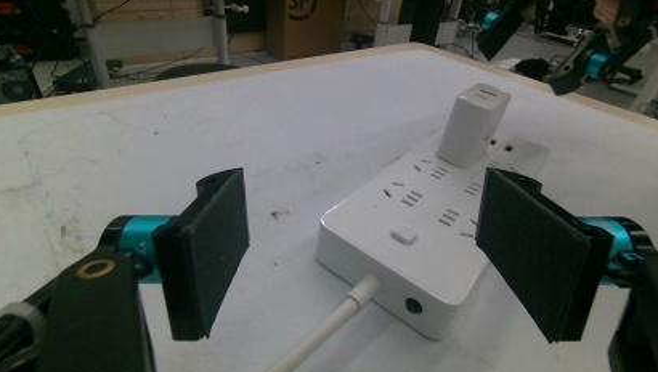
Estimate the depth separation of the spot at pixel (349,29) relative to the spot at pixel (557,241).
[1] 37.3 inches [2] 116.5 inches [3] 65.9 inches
2

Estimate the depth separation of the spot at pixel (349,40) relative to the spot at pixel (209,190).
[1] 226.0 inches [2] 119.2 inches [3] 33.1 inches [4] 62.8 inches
2

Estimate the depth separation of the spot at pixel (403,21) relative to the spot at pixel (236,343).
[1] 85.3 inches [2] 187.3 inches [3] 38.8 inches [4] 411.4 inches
1

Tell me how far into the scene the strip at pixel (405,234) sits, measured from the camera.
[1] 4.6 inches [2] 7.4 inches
2

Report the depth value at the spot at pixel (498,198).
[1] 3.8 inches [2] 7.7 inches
1

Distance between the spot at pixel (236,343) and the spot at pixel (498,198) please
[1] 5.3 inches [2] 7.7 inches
1

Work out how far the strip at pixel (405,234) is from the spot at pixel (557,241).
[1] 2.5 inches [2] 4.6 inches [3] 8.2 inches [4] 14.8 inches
2

